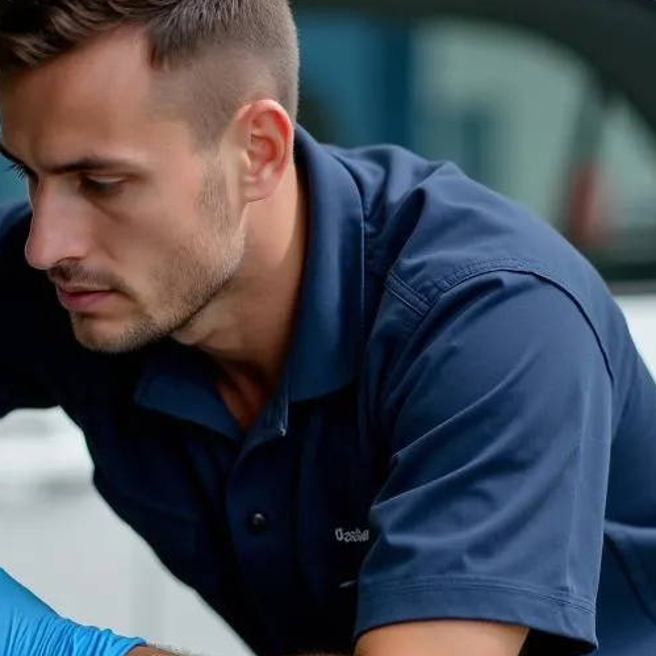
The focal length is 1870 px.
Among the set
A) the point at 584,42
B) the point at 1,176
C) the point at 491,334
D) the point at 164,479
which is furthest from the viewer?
the point at 1,176

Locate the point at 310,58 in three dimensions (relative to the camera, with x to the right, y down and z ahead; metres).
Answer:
(-0.03, -0.47, 3.28)

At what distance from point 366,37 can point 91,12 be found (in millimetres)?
1604

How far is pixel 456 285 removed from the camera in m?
1.56

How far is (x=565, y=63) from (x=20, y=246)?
135 cm

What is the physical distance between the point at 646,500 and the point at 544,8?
1.34 m

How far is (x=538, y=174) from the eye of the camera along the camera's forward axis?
13.9 m

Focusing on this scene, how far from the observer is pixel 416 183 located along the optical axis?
71.0 inches

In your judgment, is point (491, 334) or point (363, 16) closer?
point (491, 334)

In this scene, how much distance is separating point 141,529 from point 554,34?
55.3 inches

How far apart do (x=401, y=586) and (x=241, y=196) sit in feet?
1.31

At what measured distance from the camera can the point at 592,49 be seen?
2963 mm

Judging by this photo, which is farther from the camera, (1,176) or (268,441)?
(1,176)

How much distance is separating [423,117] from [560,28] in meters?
1.61

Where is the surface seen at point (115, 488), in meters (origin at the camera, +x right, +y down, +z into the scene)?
(-0.21, 0.16, 1.82)

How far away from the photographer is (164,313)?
1.59 metres

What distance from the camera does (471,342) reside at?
1.51 meters

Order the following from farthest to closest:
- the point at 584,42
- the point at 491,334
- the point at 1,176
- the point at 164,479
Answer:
the point at 1,176 > the point at 584,42 > the point at 164,479 > the point at 491,334

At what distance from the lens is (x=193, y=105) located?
157cm

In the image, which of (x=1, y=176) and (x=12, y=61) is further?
(x=1, y=176)

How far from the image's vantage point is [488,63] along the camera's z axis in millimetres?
15345

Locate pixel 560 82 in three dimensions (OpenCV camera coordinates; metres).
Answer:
(0.38, -0.40, 3.15)

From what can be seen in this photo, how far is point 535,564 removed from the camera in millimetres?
1444
